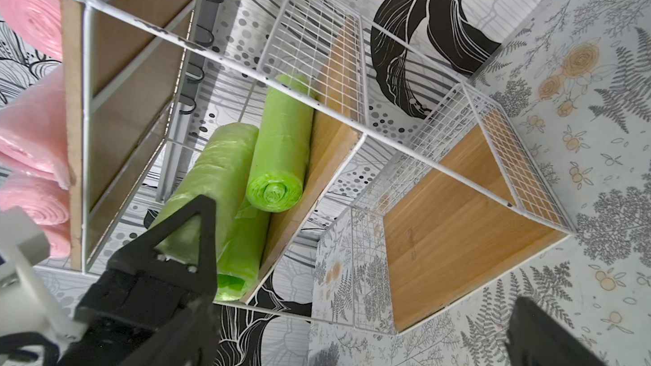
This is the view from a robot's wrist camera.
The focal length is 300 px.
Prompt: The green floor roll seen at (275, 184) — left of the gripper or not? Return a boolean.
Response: true

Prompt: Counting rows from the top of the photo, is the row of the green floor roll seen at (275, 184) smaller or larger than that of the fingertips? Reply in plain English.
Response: The row number is smaller for the green floor roll seen at (275, 184).

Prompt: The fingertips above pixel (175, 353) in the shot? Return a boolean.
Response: True.

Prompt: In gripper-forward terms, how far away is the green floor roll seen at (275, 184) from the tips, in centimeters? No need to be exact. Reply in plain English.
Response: The fingertips would come level with the green floor roll seen at (275, 184) after a forward move of 14 centimeters.

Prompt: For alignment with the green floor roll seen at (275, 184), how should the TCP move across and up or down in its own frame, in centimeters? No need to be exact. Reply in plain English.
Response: Aligning the claw with the green floor roll seen at (275, 184) in the gripper frame takes 7 centimeters left and 5 centimeters down.

